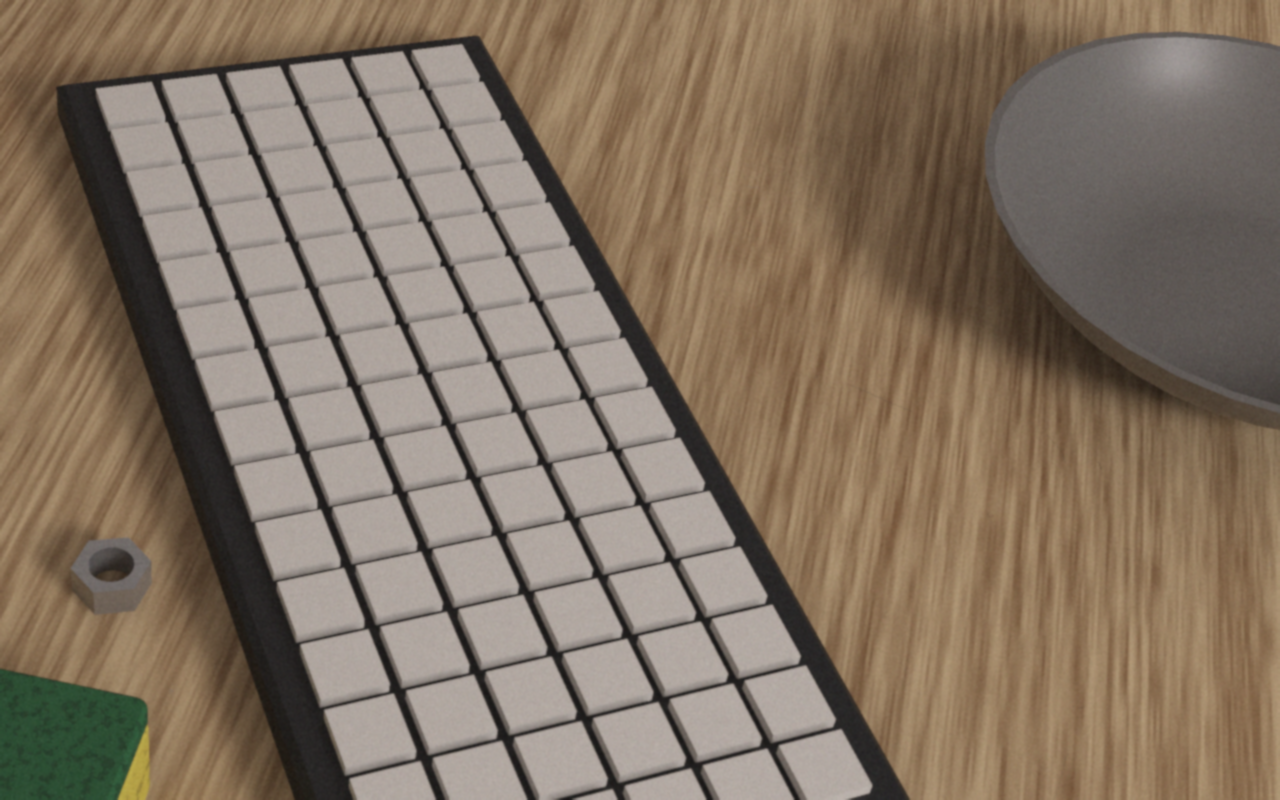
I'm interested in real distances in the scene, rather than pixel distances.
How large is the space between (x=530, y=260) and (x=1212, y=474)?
0.20m

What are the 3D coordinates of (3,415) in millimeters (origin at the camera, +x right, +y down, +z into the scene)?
(-162, 4, 546)

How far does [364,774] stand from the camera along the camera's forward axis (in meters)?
0.47

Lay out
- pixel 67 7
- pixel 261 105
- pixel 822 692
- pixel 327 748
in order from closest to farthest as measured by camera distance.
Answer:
pixel 327 748, pixel 822 692, pixel 261 105, pixel 67 7

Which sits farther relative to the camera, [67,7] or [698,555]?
[67,7]

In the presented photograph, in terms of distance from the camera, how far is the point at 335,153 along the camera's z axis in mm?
611

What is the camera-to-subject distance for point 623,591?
0.51 meters

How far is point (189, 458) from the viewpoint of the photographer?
0.53 metres

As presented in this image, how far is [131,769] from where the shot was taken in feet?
1.48

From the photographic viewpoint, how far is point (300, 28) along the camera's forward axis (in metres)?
0.68

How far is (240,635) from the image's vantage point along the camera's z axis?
502 mm

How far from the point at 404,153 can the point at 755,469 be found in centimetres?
14.0

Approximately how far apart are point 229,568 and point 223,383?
57 mm

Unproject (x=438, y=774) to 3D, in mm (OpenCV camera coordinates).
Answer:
(-44, 82, 469)

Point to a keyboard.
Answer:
[445,448]

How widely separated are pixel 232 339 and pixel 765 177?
0.19 metres

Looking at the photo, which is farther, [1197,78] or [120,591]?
[1197,78]

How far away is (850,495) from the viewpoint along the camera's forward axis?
0.57 meters
